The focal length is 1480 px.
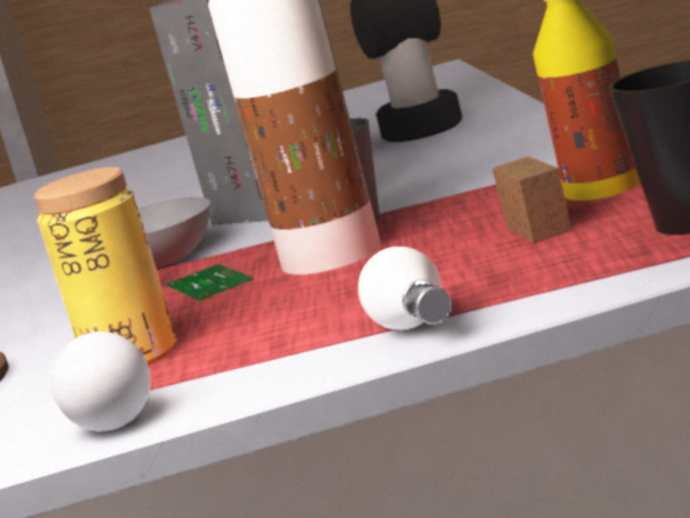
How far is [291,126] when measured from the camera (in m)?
1.20

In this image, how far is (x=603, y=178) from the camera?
1.22 metres

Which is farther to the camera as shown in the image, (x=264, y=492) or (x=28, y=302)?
(x=264, y=492)

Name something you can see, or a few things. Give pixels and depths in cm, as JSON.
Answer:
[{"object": "cup", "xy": [678, 142], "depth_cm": 105.6}, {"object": "card", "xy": [208, 282], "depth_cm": 128.5}, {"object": "bottle", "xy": [581, 96], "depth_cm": 120.5}, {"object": "ball", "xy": [101, 381], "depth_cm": 96.7}]

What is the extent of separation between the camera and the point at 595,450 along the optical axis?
274.1 cm

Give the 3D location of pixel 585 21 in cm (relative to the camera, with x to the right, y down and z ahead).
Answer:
(19.5, -19.2, 120.2)

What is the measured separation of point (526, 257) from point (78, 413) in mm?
365

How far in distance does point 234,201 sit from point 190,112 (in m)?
0.10

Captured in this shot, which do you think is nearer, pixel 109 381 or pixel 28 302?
pixel 109 381

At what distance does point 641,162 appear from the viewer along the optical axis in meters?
1.08

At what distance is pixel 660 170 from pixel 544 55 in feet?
0.60

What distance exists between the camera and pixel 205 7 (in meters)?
1.40

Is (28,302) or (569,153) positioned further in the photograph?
(28,302)

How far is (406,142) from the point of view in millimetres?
1632

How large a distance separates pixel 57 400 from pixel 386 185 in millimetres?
563

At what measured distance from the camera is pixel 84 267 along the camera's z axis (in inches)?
42.43

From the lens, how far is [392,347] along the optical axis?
102.0 cm

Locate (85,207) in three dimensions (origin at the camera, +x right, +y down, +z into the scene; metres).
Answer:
(-0.188, -0.037, 1.070)
